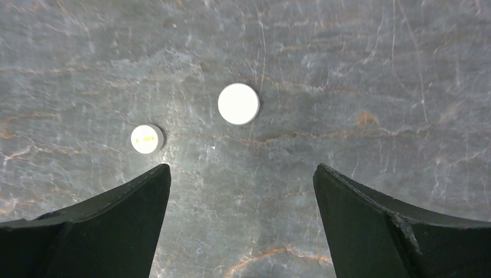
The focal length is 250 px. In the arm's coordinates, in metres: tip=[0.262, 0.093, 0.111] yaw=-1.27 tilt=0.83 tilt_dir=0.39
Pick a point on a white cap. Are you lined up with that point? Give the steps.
White cap: at (237, 98)
Spot straight below the gripper: (252, 149)
Error right in the image ≈ -0.014 m
Error up in the image ≈ 0.050 m
Image right, in the arm's axes = (cos(yaw), sin(yaw)) = (cos(-1.27), sin(-1.27)) = (0.296, -0.955)
Image up, in the arm's axes = (-sin(yaw), cos(yaw)) = (0.955, 0.296)
Move = error right × image right + error up × image up = -0.014 × (0.296, -0.955) + 0.050 × (0.955, 0.296) = (0.044, 0.028) m
New position = tip + move = (0.262, 0.093) + (0.044, 0.028) = (0.306, 0.121) m
Length of the move = √(0.044² + 0.028²) = 0.052 m
Lined up (within 0.02 m)? 0.052 ≥ 0.02, so no
